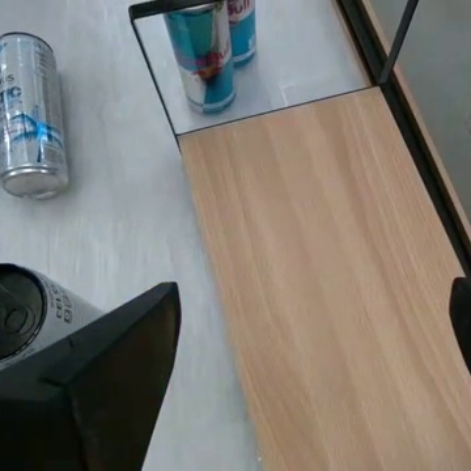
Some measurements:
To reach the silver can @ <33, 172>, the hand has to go left.
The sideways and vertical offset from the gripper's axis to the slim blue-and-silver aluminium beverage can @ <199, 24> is 7.0 centimeters left and 9.5 centimeters up.
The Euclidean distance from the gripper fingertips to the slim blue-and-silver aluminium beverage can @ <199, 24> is 30.1 centimeters.
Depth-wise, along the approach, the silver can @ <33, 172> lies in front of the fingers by 26.9 centimeters.
